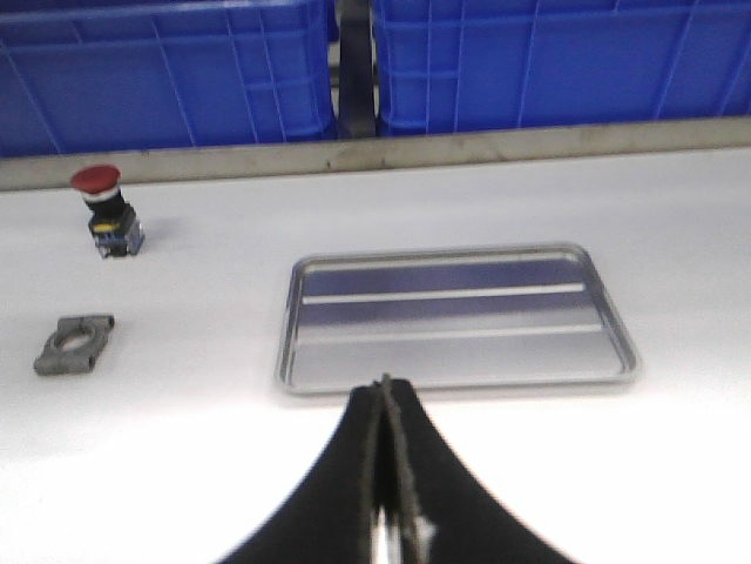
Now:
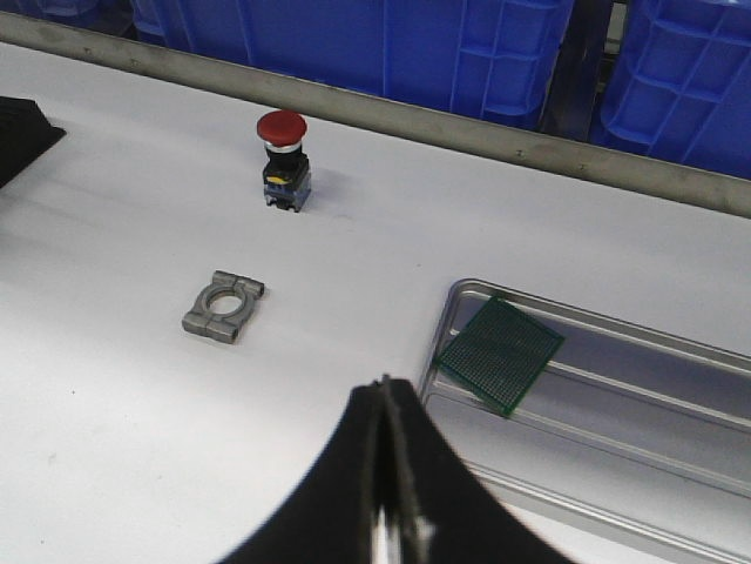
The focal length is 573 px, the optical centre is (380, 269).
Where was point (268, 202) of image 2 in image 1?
[103, 255]
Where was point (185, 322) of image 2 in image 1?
[37, 366]
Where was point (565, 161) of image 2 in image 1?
[366, 160]
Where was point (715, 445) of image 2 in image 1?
[539, 310]
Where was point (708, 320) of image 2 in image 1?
[509, 233]
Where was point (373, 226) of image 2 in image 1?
[213, 247]
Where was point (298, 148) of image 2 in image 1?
[117, 194]
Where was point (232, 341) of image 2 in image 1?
[90, 368]
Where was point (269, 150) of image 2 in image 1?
[89, 203]
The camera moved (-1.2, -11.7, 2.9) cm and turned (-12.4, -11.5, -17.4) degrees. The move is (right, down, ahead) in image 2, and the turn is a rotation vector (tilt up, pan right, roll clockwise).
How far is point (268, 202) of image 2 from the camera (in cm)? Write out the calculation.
Same point in image 1: (103, 255)
Lens distortion: small
Corrected for the turn = (103, 255) rotated by (12.4, 11.5, 17.4) degrees = (259, 71)
Shift in y = 71 − 202 = -131 px
Pixels from centre = 71 − 269 = -198 px
Depth = (focal length × move down − pixels from centre × move ahead) / shift = (573 × (-11.7) − (-198) × 2.9) / (-131) = (-6704.1 − (-574.2)) / (-131) = -6129.9 / (-131) = 46.8 cm
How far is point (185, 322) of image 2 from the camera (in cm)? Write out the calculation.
Same point in image 1: (37, 366)
Lens distortion: small
Corrected for the turn = (37, 366) rotated by (12.4, 11.5, 17.4) degrees = (182, 158)
Shift in y = 158 − 322 = -164 px
Pixels from centre = 158 − 269 = -111 px
Depth = (focal length × move down − pixels from centre × move ahead) / shift = (573 × (-11.7) − (-111) × 2.9) / (-164) = (-6704.1 − (-321.9)) / (-164) = -6382.2 / (-164) = 38.9 cm
